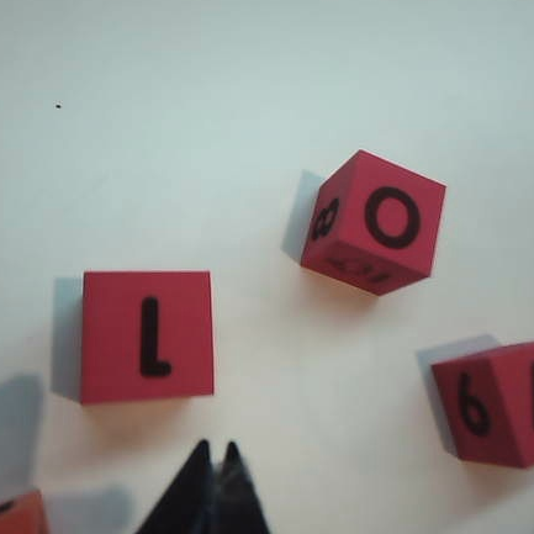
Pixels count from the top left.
How long is a straight line from the fingertips to the orange block at x=17, y=509, in inches?
Around 5.5 inches.
How much lateral travel brings the tool tip in line with the pink-red block at x=376, y=216, in inches?
Right by 2.3 inches.
Fingertips to the red block at x=516, y=401: how far, in inches?
Around 8.3 inches.
